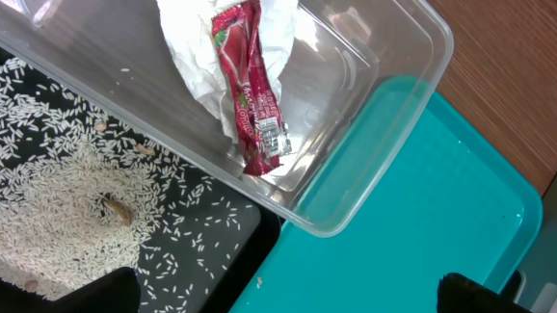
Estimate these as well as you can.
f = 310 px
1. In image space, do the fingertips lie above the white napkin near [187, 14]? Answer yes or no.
No.
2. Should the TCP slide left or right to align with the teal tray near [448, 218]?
Right.
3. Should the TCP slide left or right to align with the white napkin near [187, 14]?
Left.
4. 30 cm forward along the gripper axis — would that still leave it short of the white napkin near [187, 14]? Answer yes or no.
No.
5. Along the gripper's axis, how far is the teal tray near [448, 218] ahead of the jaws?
24.9 cm.
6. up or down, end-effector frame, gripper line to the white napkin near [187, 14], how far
7.7 cm up.
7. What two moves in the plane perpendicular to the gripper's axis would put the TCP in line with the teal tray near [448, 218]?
19.3 cm right; 14.4 cm down.
